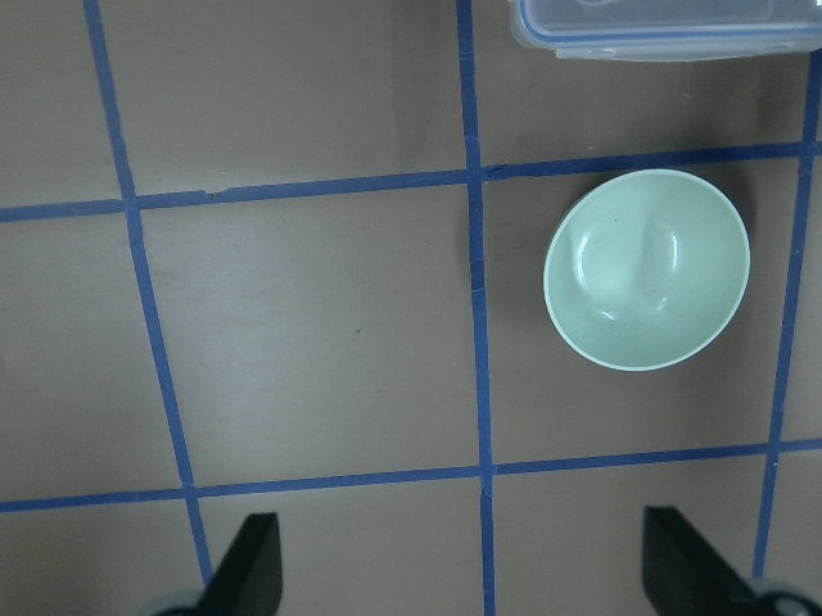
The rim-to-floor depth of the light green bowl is 53 mm.
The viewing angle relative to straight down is 17 degrees.
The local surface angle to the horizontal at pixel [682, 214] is 57 degrees.
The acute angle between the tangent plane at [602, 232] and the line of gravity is 86 degrees.
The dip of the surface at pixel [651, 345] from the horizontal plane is 71 degrees.
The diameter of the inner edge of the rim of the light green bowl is 127 mm.
